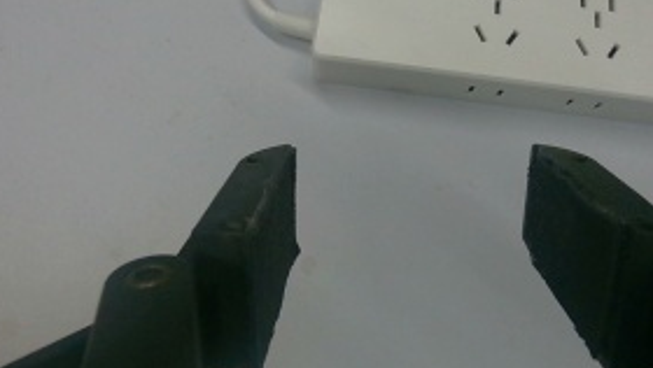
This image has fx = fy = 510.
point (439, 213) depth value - 22 cm
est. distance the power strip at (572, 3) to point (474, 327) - 15 cm
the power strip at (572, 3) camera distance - 21 cm
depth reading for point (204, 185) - 22 cm
